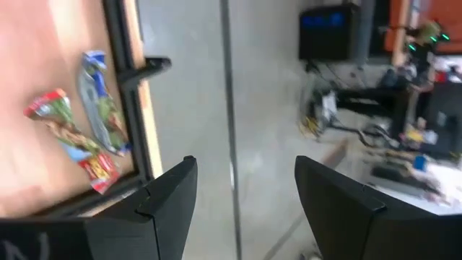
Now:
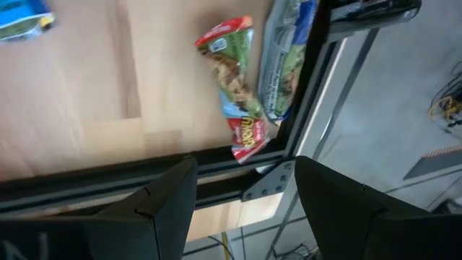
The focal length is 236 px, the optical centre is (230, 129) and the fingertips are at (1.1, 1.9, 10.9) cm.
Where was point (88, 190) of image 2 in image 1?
out of view
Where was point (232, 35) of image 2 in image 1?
[51, 101]
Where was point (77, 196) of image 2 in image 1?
out of view
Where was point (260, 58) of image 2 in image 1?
[87, 113]
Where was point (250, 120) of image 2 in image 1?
[94, 156]
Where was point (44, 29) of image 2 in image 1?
out of view
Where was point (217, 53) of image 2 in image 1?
[45, 116]
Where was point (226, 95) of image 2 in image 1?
[65, 143]
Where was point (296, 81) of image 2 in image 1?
[121, 122]
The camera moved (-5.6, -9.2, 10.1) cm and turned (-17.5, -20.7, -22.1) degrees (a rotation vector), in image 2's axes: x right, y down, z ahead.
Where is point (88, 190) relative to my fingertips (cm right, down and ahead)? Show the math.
In image 1: out of view, so can't triangulate
Estimated depth ≈ 19.5 cm
Right of the camera = (x - centre x) * depth / focal length = (88 - 230) * 19.5 / 236 = -11.7 cm
Down from the camera = (y - centre y) * depth / focal length = (190 - 129) * 19.5 / 236 = 5.0 cm
Offset = (right, down, depth) - fingertips = (-11.7, 5.0, 19.5) - (1.1, 1.9, 10.9) = (-12.8, 3.1, 8.6) cm
Between the fingers? no
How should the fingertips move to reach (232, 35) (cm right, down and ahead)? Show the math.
In image 1: (51, 101)
Lens distortion: small
Without the rotation = (51, 101) rotated by (17.5, 20.7, 22.1) degrees = (181, -13)
Disparity in x = 181 - 232 = -51 px
Pixels from centre = 181 - 230 = -49 px
Depth = (focal length * move right - pixels from centre * move ahead) / disparity = (236 * (-5.6) - (-49) * 10.1) / (-51) = (-1321.6 - (-494.9)) / (-51) = -826.7 / (-51) = 16.2 cm
Right of the camera = (x - centre x) * depth / focal length = (232 - 230) * 16.2 / 236 = 0.1 cm
Down from the camera = (y - centre y) * depth / focal length = (35 - 129) * 16.2 / 236 = -6.5 cm
Offset = (right, down, depth) - fingertips = (0.1, -6.5, 16.2) - (1.1, 1.9, 10.9) = (-1.0, -8.4, 5.3) cm
Between the fingers? no
